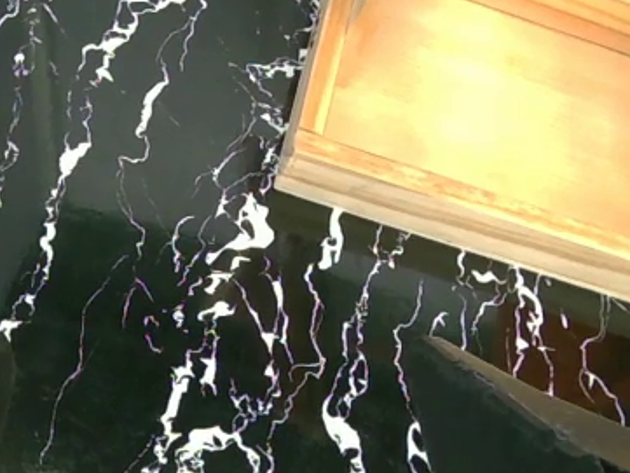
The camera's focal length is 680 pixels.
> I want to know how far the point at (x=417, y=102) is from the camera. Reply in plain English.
The z-distance from the camera to the point at (x=417, y=102) is 51.6cm.
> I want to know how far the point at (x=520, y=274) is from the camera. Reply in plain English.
The z-distance from the camera to the point at (x=520, y=274) is 48.7cm.
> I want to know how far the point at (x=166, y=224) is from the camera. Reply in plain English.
The z-distance from the camera to the point at (x=166, y=224) is 42.4cm.
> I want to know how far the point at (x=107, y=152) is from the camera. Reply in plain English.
The z-distance from the camera to the point at (x=107, y=152) is 43.2cm.
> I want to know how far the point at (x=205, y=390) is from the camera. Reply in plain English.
The z-distance from the camera to the point at (x=205, y=390) is 38.8cm.
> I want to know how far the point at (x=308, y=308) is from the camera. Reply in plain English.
The z-distance from the camera to the point at (x=308, y=308) is 42.9cm.
